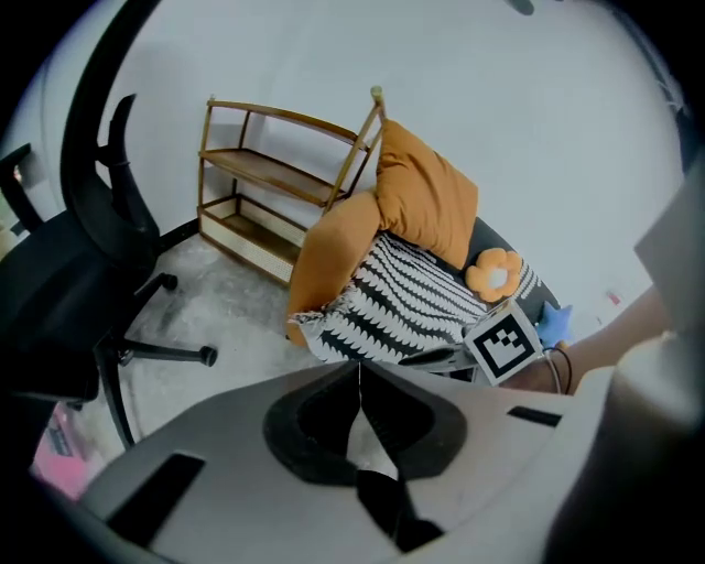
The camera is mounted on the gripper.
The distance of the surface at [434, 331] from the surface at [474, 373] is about 23.3 cm.
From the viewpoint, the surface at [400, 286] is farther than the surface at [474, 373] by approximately 31.2 cm.
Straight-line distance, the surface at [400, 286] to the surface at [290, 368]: 47.6 cm.
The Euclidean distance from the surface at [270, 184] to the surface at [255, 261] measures 36.3 cm.
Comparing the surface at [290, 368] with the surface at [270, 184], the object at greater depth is the surface at [290, 368].
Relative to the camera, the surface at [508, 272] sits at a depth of 67.0 cm.
